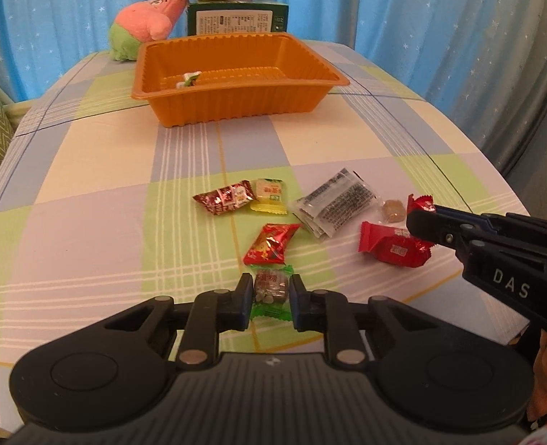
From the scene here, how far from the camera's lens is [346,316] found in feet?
0.270

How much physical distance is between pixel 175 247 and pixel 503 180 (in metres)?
0.502

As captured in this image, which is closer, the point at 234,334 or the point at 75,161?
the point at 234,334

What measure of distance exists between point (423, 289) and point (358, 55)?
683mm

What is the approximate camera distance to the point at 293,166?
0.929 ft

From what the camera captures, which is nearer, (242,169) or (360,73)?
(242,169)

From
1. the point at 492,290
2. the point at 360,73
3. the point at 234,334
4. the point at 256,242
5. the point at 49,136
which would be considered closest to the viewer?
the point at 492,290

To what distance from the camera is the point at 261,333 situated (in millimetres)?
172

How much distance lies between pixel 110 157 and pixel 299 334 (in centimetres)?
26.8

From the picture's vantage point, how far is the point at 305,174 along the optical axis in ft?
0.907

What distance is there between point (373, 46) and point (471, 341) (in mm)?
1009

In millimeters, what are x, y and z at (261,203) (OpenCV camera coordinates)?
(-10, -17, 236)

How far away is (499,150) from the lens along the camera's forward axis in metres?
0.941

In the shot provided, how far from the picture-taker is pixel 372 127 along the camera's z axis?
36.1cm

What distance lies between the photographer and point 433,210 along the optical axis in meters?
0.151

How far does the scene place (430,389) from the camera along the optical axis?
0.143 feet

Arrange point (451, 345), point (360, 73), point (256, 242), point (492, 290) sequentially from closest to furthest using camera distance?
1. point (451, 345)
2. point (492, 290)
3. point (256, 242)
4. point (360, 73)

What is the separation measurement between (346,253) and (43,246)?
0.914 ft

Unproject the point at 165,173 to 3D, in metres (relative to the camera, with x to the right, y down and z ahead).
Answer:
(-0.110, -0.050, 0.256)

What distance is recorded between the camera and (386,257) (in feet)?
0.688

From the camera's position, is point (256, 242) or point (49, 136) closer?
point (256, 242)

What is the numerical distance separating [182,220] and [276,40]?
0.380 meters

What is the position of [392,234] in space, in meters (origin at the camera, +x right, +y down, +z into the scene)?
(0.096, 0.010, 0.203)
